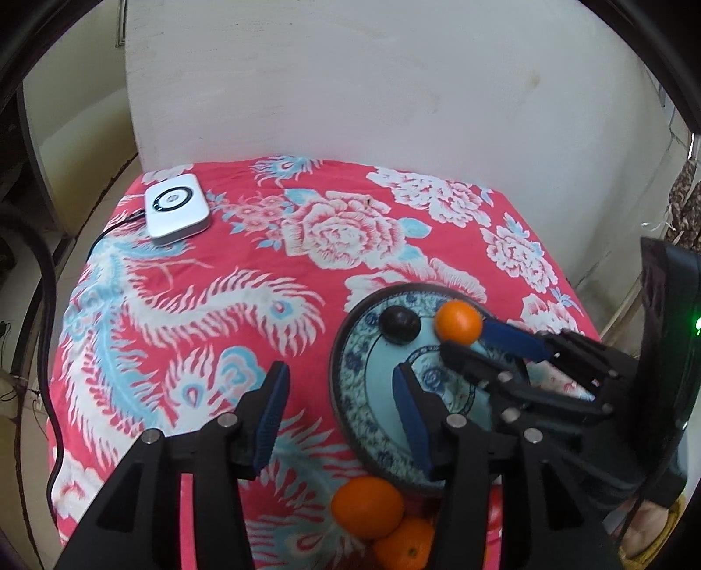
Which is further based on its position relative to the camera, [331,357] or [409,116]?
[409,116]

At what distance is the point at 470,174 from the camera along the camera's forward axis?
34.8 cm

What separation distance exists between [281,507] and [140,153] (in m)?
0.38

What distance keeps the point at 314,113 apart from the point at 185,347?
272 millimetres

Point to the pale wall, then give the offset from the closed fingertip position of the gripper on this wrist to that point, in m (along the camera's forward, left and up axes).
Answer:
(351, 88), offset (0.101, -0.014, 0.271)

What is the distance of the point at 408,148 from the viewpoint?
30.6 cm

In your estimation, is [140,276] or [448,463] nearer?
[448,463]

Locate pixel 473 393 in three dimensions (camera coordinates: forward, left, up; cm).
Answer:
(15.9, -9.2, -6.4)

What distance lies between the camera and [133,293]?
0.16m

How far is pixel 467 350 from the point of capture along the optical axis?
0.443 feet

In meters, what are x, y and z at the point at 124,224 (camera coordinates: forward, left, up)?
(0.197, 0.214, 0.076)

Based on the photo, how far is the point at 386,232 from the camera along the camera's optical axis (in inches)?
9.63

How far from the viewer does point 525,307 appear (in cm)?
22.4

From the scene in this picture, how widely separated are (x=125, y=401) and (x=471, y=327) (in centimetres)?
22.8

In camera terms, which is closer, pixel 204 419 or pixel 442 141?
pixel 204 419

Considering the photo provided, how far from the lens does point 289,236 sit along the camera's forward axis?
0.22 meters

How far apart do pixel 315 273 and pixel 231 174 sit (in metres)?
0.17

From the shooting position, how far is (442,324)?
0.17 m
